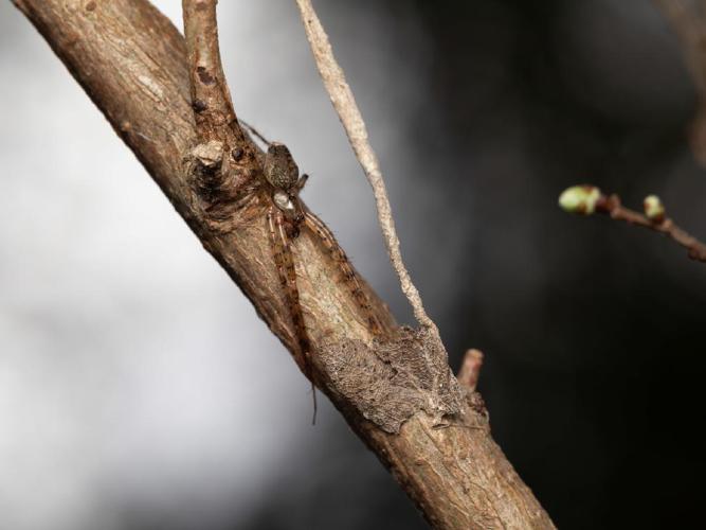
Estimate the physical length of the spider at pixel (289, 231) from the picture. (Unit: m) Best guess, 0.021 m.
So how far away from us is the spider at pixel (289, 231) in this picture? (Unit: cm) Roughly 9.9 cm.
